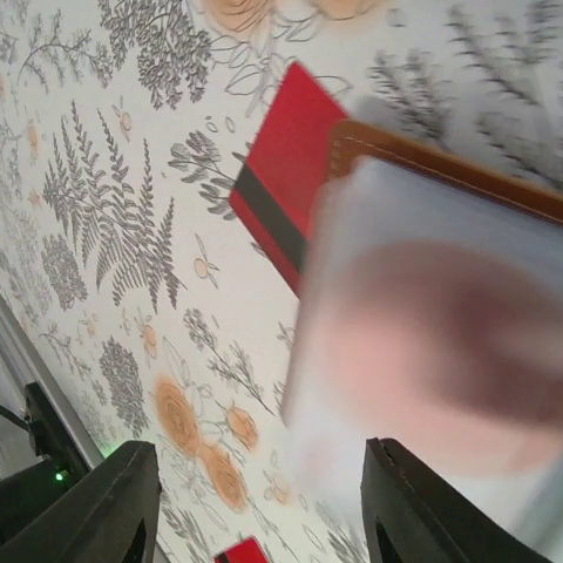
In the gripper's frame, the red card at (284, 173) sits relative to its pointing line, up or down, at 4 cm up.
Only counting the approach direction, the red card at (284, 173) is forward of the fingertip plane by 8 cm.
